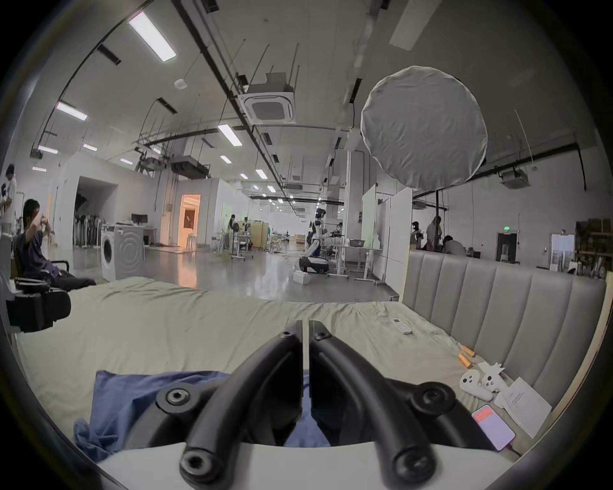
1. Work out how far the point at [276, 328] is from the camera's viewpoint.
69 cm
2. Estimate the real-world distance between the point at [326, 153] and the point at [276, 328].
763 cm
3. From the camera, how far is the point at [227, 308]?
81 cm
4. what depth is the point at [326, 153] at
699 cm
5. Give me the range from the camera to the point at [168, 331].
50 cm
6. So how far is the point at [285, 110] from the point at [253, 327]?
363 cm
7. Which object lies further away from the lens, the point at [285, 110] or the point at [328, 174]?
the point at [328, 174]
8. Depth of the point at [253, 327] from the viewer?
67 cm
